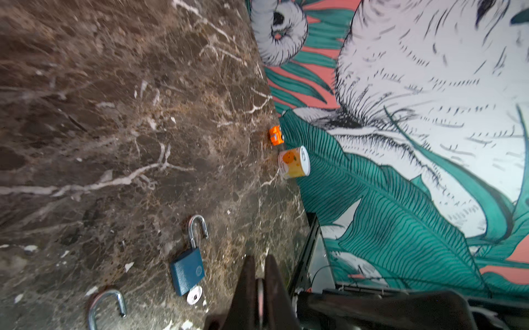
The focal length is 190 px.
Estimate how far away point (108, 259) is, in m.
0.167
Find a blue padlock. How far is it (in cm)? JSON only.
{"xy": [187, 269], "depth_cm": 21.3}
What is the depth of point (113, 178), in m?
0.182
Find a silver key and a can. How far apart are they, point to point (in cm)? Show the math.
Silver key: at (194, 294), depth ~ 22.3 cm
Can: at (295, 161), depth ~ 47.5 cm
Gap in the image plane ~ 22.4 cm
Depth gap = 47.5 - 22.3 = 25.2 cm
Distance = sqrt(gap in the image plane**2 + depth gap**2) = sqrt(22.4**2 + 25.2**2) = 33.7 cm
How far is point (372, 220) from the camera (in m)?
0.594
